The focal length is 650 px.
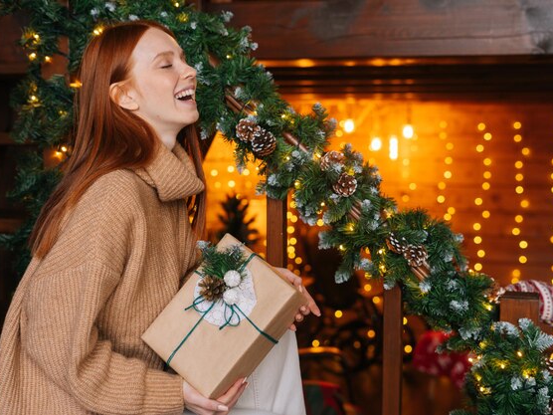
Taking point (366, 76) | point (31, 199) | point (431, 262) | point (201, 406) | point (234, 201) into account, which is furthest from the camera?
point (234, 201)

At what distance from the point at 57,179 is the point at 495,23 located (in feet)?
5.24

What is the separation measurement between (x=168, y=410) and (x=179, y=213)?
474 millimetres

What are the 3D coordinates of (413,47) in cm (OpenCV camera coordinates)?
(50, -58, 238)

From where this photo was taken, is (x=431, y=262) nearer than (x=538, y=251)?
Yes

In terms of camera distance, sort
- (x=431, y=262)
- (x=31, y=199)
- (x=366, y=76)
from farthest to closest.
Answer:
(x=366, y=76)
(x=31, y=199)
(x=431, y=262)

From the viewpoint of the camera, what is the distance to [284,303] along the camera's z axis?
4.07ft

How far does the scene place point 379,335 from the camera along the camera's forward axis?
14.3ft

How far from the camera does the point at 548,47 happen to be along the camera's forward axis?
7.46 feet

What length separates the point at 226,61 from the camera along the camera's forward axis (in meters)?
1.82

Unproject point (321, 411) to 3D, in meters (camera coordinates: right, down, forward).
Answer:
(0.20, 0.89, 2.84)

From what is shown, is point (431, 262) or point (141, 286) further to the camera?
point (431, 262)

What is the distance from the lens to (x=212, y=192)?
538cm

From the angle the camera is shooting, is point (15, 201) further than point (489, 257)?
No

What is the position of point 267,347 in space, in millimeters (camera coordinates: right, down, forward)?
(-19, 277, 1292)

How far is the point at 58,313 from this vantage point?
1.22m

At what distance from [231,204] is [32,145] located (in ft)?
5.87

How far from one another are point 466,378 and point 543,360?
232 mm

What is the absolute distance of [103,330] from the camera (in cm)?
131

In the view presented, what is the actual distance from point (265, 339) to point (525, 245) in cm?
386

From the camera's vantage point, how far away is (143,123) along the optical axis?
4.82ft

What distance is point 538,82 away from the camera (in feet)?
11.5

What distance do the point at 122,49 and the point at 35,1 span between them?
2.51 ft
